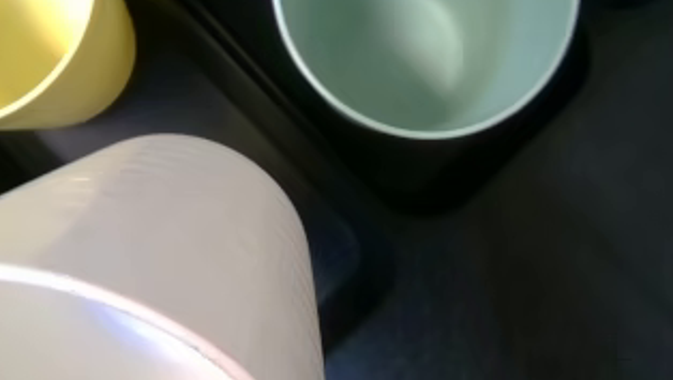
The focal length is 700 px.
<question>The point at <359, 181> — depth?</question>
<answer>25.5 centimeters</answer>
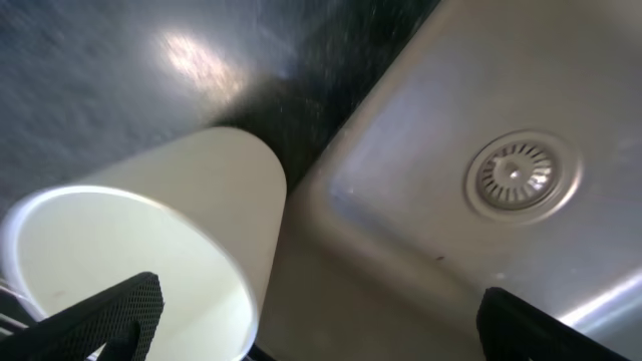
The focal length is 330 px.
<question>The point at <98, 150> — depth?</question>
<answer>17.3 centimeters</answer>
